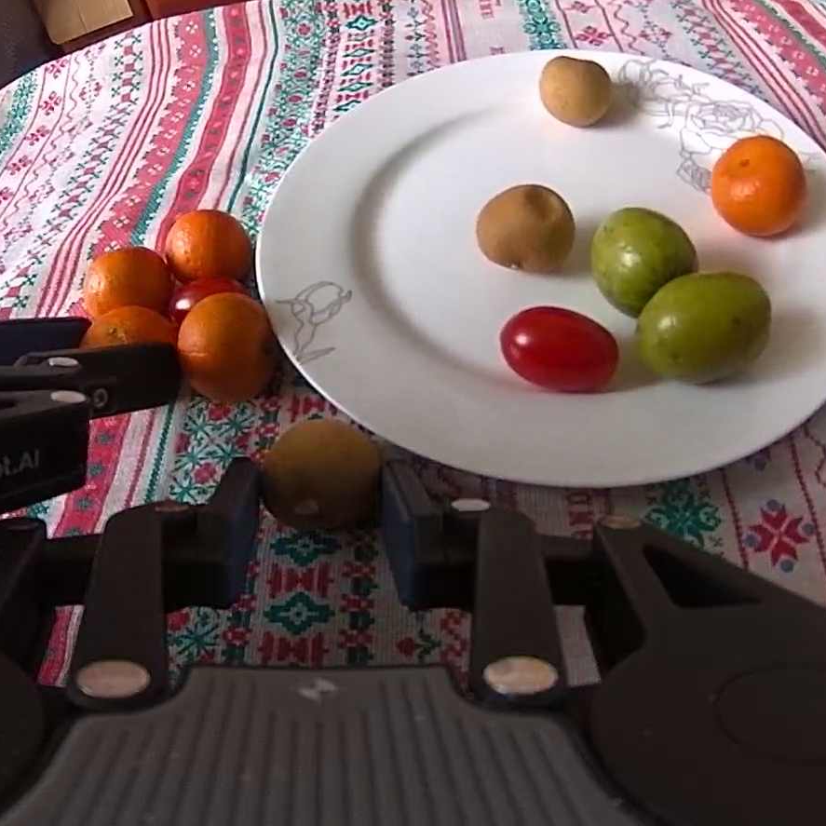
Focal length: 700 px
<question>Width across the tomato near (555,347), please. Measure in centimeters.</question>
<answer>around 2.0 cm</answer>
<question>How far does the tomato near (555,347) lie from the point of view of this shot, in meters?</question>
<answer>around 0.166 m</answer>
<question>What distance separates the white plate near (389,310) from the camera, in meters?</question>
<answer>around 0.206 m</answer>
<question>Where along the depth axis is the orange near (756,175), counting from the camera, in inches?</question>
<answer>around 6.9 in</answer>
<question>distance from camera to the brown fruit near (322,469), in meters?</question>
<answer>around 0.140 m</answer>
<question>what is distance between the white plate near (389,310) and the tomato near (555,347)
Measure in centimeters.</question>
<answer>around 5.6 cm</answer>
